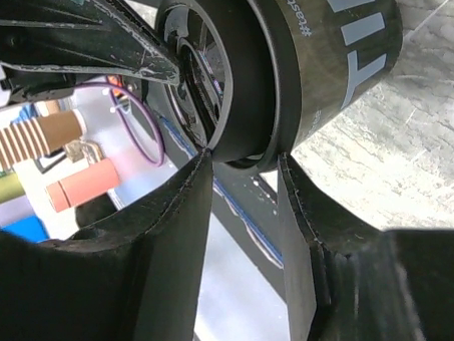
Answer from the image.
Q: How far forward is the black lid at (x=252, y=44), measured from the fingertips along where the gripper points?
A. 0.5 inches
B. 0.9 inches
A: B. 0.9 inches
